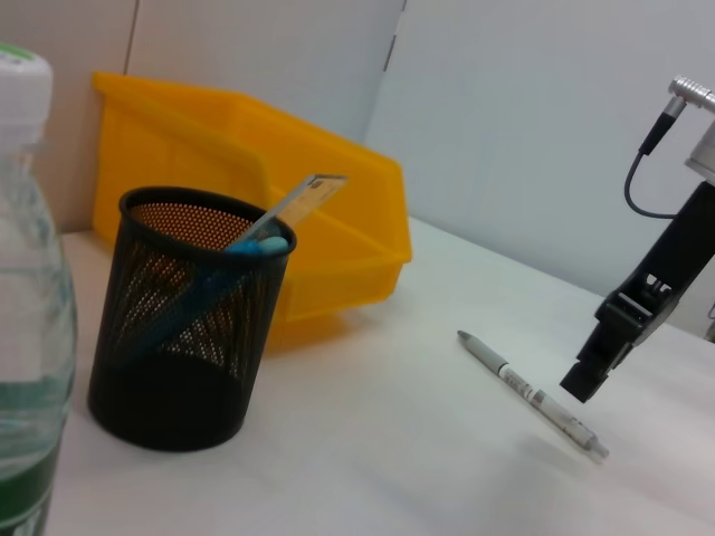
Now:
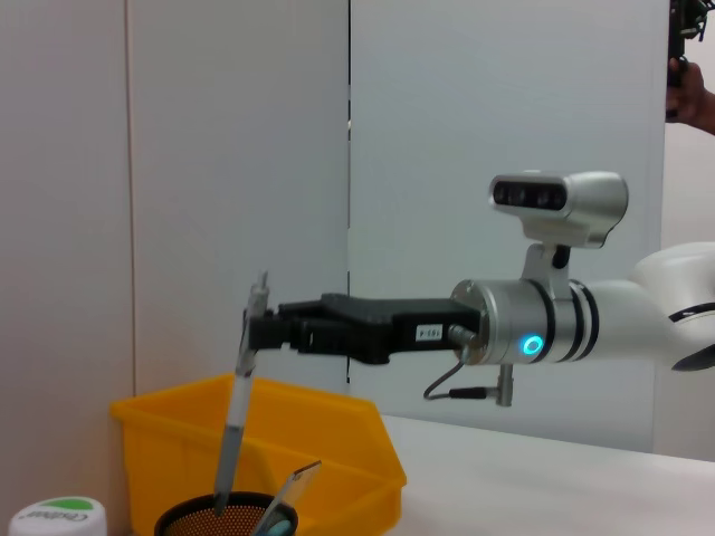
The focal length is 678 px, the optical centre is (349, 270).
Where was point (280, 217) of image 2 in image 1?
out of view
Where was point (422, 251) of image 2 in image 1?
[490, 34]
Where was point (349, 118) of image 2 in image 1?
out of view
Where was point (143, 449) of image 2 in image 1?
[123, 134]
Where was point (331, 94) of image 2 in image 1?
out of view
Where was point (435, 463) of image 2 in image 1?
[431, 263]
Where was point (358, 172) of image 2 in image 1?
out of view
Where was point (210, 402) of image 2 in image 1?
[210, 116]
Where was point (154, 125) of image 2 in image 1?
out of view
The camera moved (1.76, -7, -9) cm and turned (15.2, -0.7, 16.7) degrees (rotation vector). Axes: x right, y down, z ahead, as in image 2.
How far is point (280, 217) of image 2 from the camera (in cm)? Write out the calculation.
Match in image 1: out of view, so can't triangulate
Depth by eye ~ 80.6 cm
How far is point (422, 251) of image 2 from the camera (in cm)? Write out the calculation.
Match in image 1: (490, 34)
Lens distortion: small
With the camera's turn undone = (490, 34) rotated by (-15.2, 0.7, -16.7) degrees = (445, 191)
Parallax in y = 191 - 251 = -60 px
Pixels from centre = 191 - 270 = -79 px
Depth = (focal length * move down - pixels from centre * move ahead) / parallax = (678 * (-7) - (-79) * (-9)) / (-60) = (-4746 - 711) / (-60) = -5457 / (-60) = 91.0 cm
